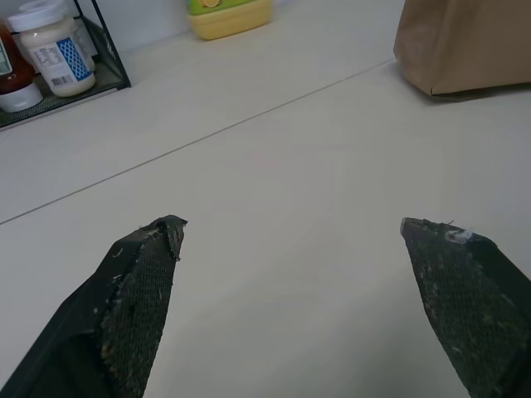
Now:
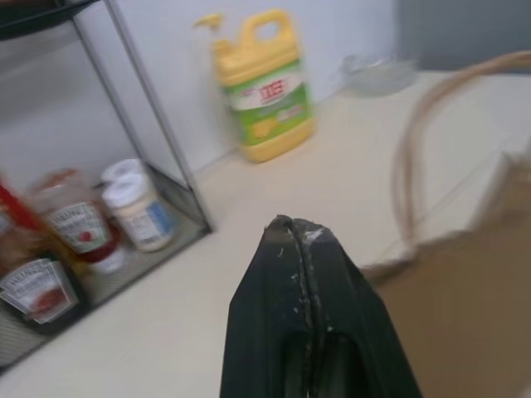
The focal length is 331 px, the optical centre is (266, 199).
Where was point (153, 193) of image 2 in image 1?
[67, 25]
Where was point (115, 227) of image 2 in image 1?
[26, 61]
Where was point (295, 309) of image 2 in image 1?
on the gripper
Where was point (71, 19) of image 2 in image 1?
out of view
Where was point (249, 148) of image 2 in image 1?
[194, 17]
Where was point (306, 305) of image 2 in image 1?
on the gripper
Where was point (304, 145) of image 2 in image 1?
[258, 30]
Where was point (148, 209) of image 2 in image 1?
[59, 43]
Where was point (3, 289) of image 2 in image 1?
out of view
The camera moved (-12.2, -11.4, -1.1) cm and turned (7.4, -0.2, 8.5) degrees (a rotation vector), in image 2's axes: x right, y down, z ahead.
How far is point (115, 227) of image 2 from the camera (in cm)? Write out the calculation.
Same point in image 1: (26, 61)
Lens distortion: too large to triangulate
Estimated depth ≈ 44.9 cm
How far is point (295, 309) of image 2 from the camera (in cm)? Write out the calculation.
Same point in image 1: it moves with the camera, so can't triangulate
Estimated depth ≈ 6.0 cm
